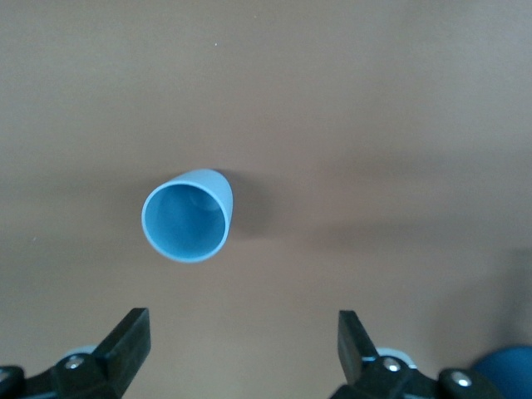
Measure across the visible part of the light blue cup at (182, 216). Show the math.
Real size ≈ 8.1 cm
Edges: (141, 216), (231, 216)
Apparent size = 231 - 141 = 90 px
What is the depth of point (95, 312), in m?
0.447
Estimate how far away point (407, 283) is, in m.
0.420
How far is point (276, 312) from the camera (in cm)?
43.9
